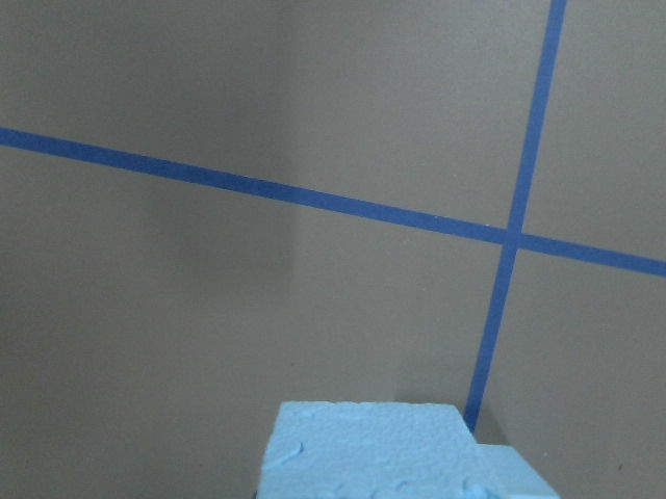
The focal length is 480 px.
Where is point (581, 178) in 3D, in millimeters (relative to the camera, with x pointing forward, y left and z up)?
(293, -151, 45)

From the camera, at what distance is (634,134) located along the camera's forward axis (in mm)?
293

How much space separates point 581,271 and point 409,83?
0.510 feet

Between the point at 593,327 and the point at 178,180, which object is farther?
the point at 593,327

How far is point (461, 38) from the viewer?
0.28m

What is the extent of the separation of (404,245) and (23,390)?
240 mm

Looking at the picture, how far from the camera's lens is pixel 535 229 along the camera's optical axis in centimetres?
29.3

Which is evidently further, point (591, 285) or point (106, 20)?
point (591, 285)

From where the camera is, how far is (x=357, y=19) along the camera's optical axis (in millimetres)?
279

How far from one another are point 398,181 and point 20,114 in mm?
218

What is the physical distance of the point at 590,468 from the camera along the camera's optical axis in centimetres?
30.6

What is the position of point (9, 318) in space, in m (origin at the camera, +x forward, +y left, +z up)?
(0.278, 0.187, -0.039)

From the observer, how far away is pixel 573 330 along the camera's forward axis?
0.983ft

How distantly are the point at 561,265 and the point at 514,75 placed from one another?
118 millimetres

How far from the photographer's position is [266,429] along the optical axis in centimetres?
29.2

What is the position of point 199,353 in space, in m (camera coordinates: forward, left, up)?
(0.286, 0.079, -0.061)

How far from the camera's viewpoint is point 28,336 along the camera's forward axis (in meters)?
0.28

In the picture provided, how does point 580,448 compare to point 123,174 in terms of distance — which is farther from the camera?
point 580,448

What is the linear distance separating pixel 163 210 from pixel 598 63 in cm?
27.3

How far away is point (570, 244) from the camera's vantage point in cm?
29.5

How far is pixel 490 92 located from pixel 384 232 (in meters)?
0.10
